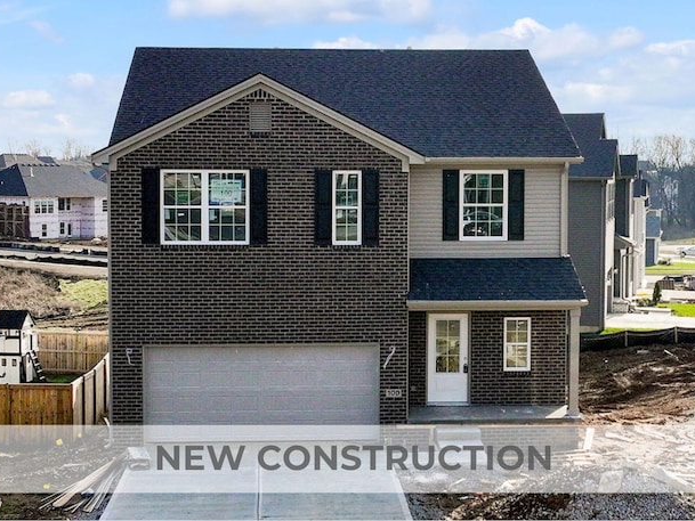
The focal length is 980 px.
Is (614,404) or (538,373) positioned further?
(614,404)

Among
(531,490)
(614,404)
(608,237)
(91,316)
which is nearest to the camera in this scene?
(531,490)

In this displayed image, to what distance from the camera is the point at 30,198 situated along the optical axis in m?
65.8

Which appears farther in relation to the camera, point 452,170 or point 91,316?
point 91,316

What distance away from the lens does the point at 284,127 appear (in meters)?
18.0

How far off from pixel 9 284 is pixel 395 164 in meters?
36.0

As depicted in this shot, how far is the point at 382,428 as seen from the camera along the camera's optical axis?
18324 millimetres

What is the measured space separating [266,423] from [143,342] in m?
2.75

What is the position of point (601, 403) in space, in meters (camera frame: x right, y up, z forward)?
(6.11, -3.42, 23.49)

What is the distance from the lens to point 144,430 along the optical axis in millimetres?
18165

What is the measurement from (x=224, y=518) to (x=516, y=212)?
8705 mm

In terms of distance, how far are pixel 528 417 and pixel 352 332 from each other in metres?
3.71

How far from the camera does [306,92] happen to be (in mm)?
21756

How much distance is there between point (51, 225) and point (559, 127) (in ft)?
177

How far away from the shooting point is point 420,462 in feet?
57.4

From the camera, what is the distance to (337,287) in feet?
59.9

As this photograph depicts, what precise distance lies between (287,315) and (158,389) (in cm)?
276

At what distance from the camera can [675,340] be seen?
3044 cm

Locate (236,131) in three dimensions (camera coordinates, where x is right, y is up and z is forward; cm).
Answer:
(-202, 236, 1795)

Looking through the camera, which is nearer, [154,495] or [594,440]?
[154,495]

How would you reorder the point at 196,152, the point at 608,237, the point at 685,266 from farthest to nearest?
the point at 685,266, the point at 608,237, the point at 196,152

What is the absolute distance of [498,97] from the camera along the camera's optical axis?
71.0ft

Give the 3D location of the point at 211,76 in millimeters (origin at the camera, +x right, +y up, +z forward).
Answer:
(-3069, 4152, 22176)
